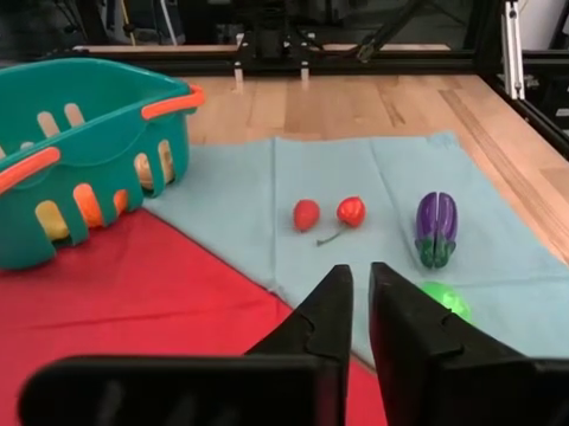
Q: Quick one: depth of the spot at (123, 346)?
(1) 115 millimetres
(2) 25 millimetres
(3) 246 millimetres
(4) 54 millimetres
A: 3
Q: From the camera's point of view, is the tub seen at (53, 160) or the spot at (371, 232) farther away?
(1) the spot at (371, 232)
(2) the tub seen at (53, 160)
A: 1
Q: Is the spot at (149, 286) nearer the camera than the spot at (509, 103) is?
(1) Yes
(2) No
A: 1
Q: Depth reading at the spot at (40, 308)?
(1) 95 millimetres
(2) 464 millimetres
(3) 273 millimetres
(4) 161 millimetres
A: 3
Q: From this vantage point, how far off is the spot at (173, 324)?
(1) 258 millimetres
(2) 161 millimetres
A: 1
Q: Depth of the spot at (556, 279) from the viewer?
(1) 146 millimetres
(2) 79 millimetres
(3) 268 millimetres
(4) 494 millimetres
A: 3
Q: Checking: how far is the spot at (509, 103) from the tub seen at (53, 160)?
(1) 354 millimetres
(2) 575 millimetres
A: 2
